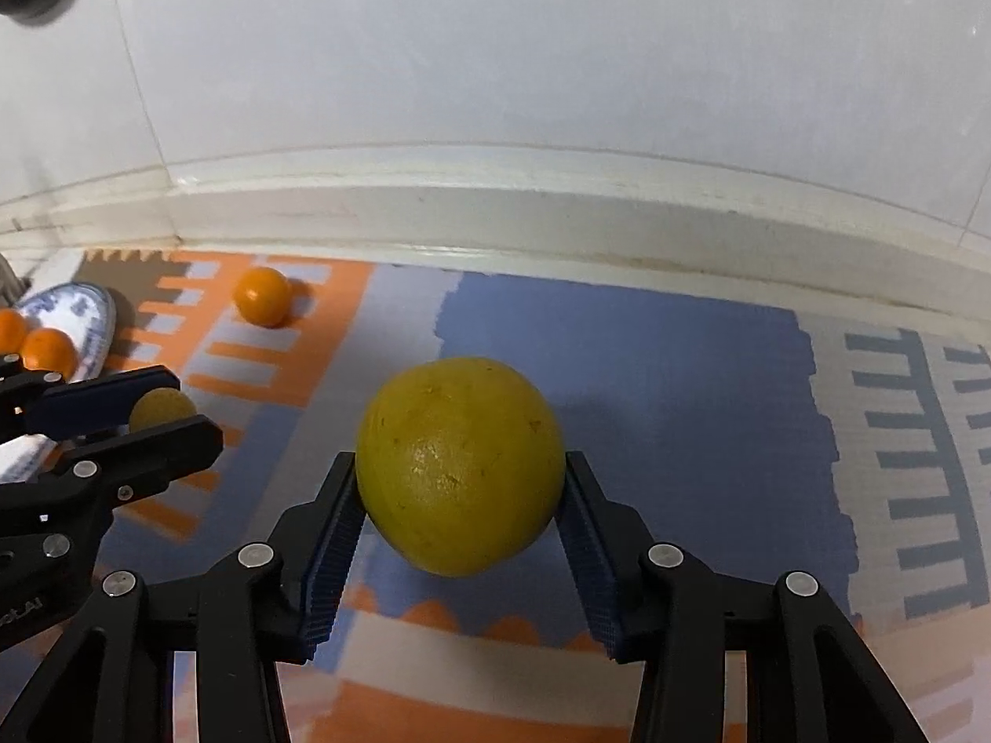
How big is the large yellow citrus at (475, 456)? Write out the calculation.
True size ~ 4.5 cm
Edge pixels: (364, 509), (556, 418)
Apparent size = sqrt((556 - 364)**2 + (509 - 418)**2) = 212 px
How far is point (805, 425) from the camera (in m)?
0.173
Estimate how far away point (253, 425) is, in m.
0.201
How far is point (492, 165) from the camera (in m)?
0.257
